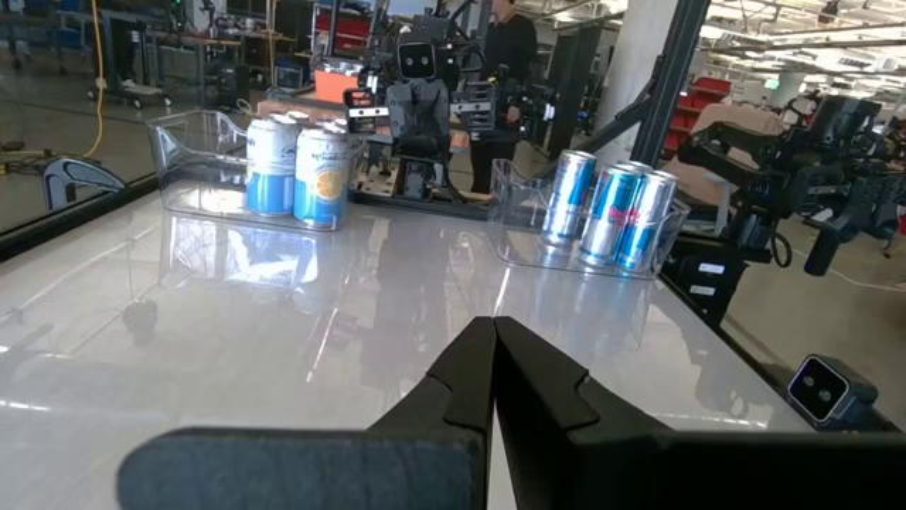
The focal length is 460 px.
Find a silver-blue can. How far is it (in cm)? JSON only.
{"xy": [272, 133], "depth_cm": 58.8}
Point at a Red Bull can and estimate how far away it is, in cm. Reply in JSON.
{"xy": [620, 177], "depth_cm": 63.2}
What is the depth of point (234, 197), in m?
0.648
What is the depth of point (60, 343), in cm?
32.8
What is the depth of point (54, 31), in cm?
388.6
